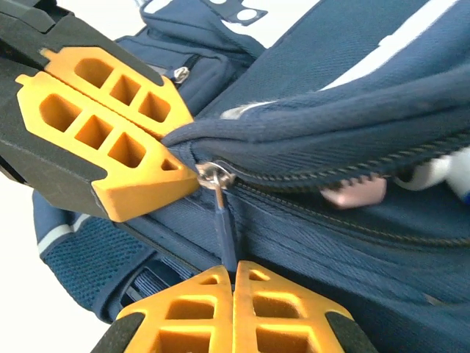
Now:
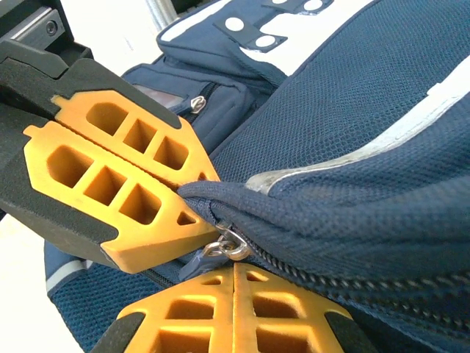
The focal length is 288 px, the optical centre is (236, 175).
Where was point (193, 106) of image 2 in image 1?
[176, 76]
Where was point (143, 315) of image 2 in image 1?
on the gripper
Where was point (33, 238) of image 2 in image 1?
[26, 213]
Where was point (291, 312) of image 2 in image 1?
on the gripper
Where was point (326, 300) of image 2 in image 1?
on the gripper
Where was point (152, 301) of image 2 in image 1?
on the gripper
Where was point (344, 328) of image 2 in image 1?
on the gripper
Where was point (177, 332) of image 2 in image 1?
on the gripper
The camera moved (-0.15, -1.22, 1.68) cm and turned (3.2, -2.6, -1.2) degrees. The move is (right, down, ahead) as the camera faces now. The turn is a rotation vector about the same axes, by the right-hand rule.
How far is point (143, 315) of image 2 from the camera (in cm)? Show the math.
Match in image 1: it moves with the camera, so can't triangulate
Depth by eye ≈ 6.2 cm
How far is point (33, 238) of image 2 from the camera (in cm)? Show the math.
Match in image 1: (26, 213)
Lens distortion: small
Corrected for the turn = (26, 213) rotated by (-3.2, 2.6, 1.2) degrees = (43, 224)
Shift in y = 224 − 238 = -14 px
Pixels from centre = 224 − 175 = 49 px
Depth = (focal length × move down − pixels from centre × move ahead) ÷ shift = (288 × (-1.22) − 49 × 1.68) ÷ (-14) = (-351.36 − 82.32) ÷ (-14) = -433.68 ÷ (-14) = 31.0 cm
